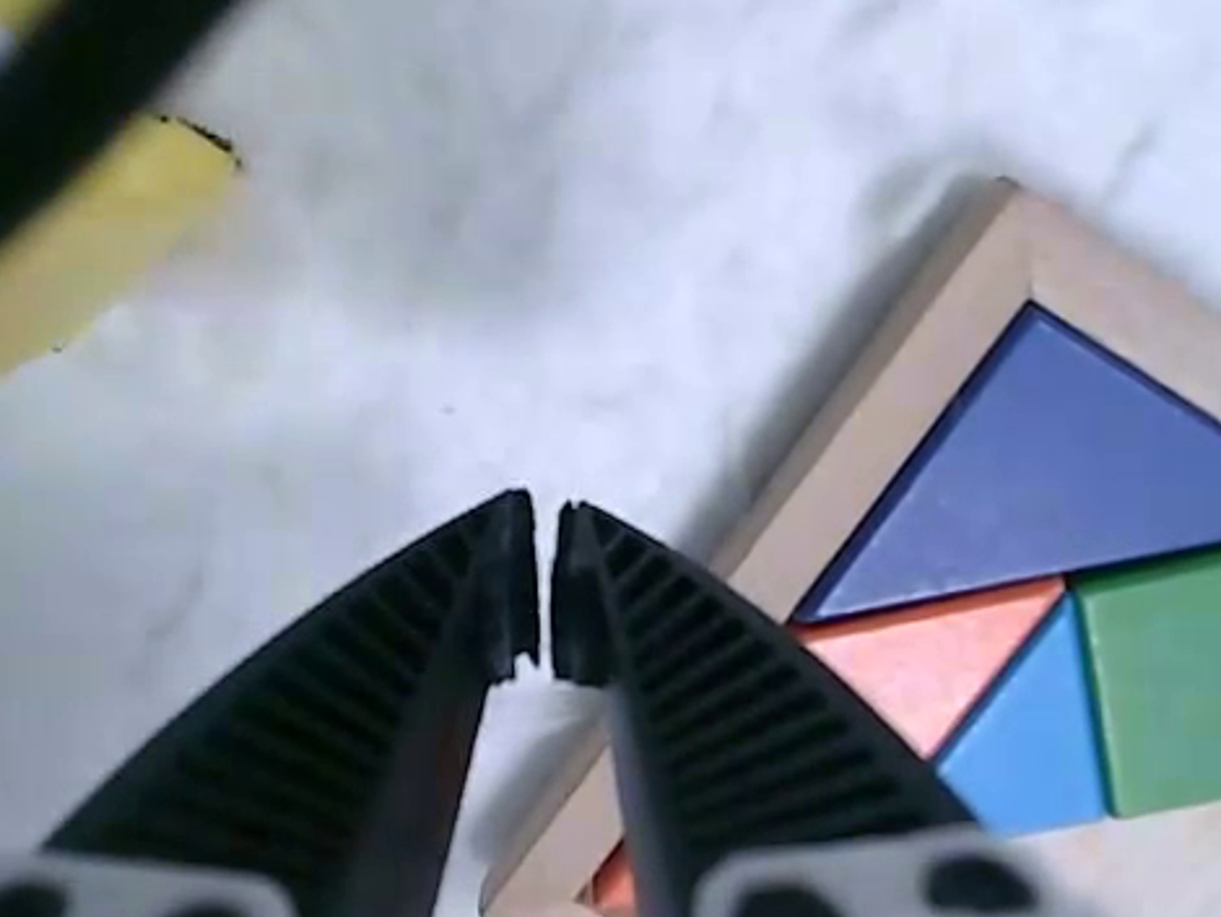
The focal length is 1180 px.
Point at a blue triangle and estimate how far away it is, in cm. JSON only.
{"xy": [1056, 466], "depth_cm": 13.9}
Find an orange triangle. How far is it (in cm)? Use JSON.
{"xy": [936, 663], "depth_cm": 14.7}
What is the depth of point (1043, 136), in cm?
14.0
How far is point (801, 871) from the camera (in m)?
0.077
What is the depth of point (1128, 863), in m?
0.162
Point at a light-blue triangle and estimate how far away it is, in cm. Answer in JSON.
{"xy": [1030, 739], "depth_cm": 14.9}
